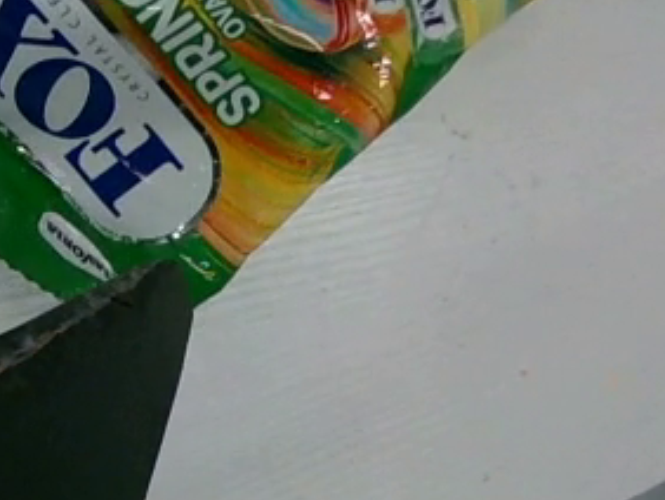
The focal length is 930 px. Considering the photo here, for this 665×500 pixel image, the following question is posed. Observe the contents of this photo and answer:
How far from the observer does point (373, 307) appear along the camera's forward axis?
28.2cm

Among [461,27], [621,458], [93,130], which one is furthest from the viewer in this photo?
[621,458]

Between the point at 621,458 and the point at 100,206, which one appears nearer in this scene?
the point at 100,206

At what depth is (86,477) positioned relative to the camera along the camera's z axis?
0.122 metres

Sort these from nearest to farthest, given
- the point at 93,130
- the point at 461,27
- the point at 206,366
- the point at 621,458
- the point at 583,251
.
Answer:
the point at 93,130, the point at 461,27, the point at 206,366, the point at 583,251, the point at 621,458

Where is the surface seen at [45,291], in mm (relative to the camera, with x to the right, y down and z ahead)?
(-64, 9, 221)

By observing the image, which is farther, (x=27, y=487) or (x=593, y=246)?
(x=593, y=246)

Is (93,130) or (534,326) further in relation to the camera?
(534,326)

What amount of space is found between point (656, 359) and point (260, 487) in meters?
0.156

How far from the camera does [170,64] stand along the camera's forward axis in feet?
0.701

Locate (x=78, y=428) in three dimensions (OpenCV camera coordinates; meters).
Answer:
(-0.030, 0.021, 0.119)

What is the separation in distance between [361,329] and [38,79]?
0.393 feet

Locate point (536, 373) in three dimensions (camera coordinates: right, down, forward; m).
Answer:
(0.070, 0.043, 0.316)

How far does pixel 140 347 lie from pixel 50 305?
0.112 m

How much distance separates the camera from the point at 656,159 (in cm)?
31.6

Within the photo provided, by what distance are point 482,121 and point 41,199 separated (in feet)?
0.430

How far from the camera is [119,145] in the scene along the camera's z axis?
0.220 m

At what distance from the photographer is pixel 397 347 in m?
0.289

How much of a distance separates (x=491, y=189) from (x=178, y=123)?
111 mm

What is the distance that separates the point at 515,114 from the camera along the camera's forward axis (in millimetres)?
287

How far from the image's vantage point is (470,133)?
28.2cm

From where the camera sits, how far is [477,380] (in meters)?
0.305

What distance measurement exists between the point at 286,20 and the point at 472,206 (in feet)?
0.326
